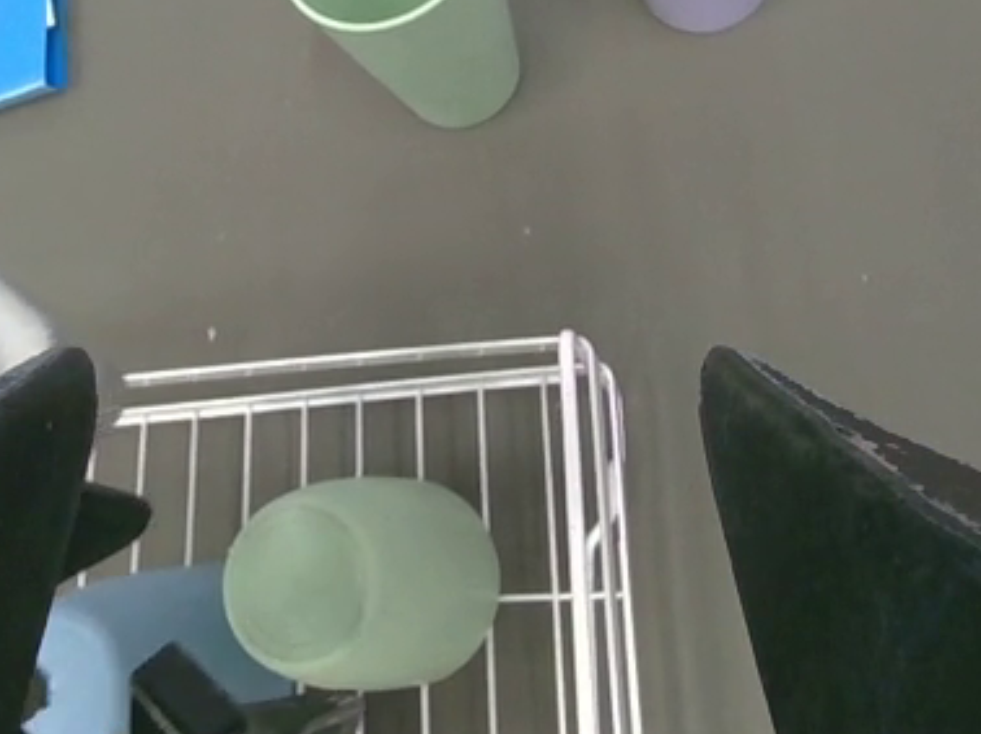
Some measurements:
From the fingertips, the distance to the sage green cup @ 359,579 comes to 178mm.
